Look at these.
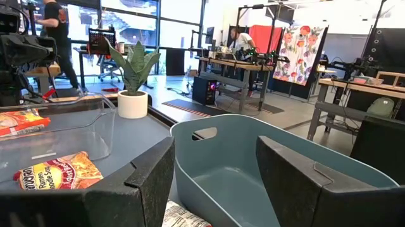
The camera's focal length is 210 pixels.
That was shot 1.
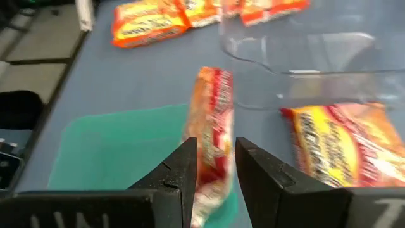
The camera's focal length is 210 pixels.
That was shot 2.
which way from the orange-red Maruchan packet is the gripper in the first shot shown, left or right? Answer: Right
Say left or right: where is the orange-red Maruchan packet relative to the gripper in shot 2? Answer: Right
